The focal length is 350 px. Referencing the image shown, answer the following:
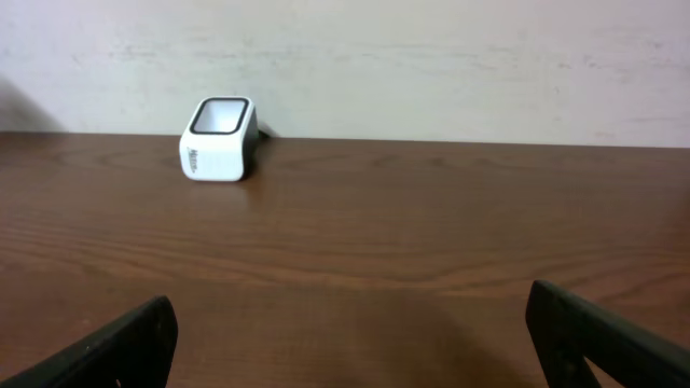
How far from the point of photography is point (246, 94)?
0.57 metres

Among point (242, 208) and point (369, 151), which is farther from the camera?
point (369, 151)

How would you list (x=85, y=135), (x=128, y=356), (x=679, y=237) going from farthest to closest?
(x=85, y=135) > (x=679, y=237) > (x=128, y=356)

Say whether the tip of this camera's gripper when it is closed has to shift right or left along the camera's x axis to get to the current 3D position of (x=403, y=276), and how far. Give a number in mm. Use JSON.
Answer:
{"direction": "right", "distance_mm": 57}

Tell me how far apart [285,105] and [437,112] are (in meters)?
0.24

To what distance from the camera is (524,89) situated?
0.52 meters

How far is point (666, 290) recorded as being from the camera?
30.4 centimetres

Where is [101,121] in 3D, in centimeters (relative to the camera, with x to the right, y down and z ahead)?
(-43.0, -12.8, 62.2)

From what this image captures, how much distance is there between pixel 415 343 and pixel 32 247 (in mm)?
399

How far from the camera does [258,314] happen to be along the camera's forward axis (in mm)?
291

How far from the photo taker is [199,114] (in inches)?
19.19

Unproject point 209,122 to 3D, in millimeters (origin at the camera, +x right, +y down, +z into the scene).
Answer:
(-181, -96, 479)

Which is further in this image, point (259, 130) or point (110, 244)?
point (259, 130)

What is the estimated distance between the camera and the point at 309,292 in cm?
31.0

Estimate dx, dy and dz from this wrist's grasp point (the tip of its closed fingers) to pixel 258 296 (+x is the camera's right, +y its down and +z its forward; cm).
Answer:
(-7.3, 5.7, 21.2)

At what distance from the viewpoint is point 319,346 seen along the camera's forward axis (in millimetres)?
264

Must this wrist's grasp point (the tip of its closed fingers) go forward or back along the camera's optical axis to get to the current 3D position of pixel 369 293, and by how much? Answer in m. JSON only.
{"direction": "forward", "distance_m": 0.213}

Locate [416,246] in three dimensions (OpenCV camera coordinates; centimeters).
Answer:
(7.7, 5.5, 36.0)

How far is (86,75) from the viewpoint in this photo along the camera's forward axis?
22.79 inches

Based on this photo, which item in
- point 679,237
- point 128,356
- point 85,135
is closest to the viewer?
point 128,356

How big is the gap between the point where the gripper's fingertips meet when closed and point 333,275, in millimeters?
235

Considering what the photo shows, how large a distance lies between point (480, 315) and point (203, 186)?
0.37 metres

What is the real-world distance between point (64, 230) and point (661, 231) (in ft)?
2.16

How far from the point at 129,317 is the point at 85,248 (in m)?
0.36

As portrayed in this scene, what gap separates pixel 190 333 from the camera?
0.904 ft

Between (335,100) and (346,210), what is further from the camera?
(335,100)

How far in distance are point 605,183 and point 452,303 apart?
32.2 cm
